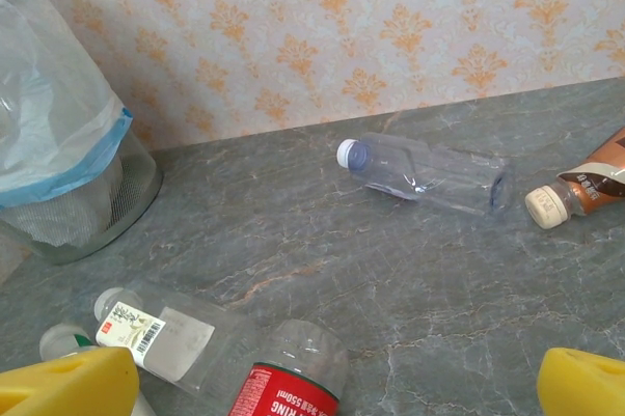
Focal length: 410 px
Prompt: Does reaching the brown bottle mean moving the hand left or right?
Response: Right, judging by the image.

Prompt: Give the along-axis distance from the fingertip plane to the brown bottle.
Response: 20.8 cm more.

